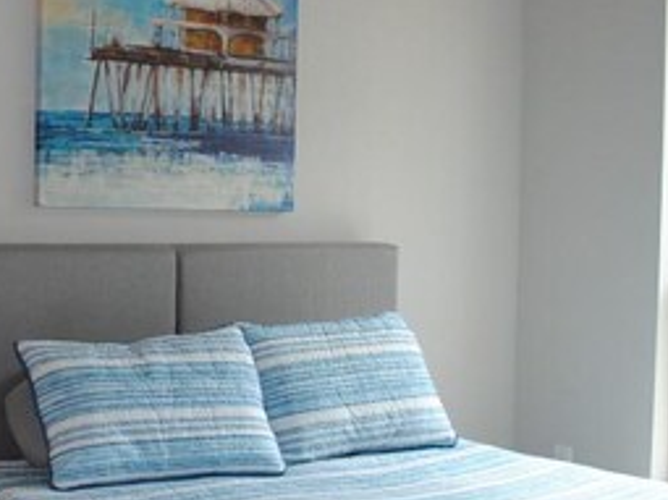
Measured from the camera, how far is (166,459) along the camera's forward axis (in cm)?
311

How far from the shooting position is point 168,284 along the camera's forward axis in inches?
146

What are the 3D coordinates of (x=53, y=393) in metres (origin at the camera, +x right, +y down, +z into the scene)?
(-0.66, 0.34, 3.09)

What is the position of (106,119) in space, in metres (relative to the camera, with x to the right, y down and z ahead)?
(-0.64, -0.37, 3.70)

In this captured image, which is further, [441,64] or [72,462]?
[441,64]

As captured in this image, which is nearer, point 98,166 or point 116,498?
point 116,498

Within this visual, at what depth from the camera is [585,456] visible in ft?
15.4

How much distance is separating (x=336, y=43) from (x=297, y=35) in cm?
18

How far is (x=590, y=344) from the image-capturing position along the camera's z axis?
4.67m

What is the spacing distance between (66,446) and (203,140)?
124cm

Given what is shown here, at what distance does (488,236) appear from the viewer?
4828mm

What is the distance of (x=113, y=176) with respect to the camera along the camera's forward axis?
373 cm

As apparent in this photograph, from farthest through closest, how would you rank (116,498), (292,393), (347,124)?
(347,124), (292,393), (116,498)

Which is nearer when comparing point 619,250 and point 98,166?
point 98,166

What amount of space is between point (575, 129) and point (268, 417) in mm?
1827

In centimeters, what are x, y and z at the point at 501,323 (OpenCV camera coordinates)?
(60, 27, 488)

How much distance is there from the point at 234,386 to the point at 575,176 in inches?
73.0

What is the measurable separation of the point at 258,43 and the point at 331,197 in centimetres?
57

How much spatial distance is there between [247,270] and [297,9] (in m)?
0.87

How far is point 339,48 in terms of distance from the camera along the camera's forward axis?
4.32 m

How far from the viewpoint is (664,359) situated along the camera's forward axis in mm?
4505

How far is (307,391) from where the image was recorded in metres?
3.52

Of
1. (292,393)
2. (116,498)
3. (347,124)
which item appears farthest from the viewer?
(347,124)
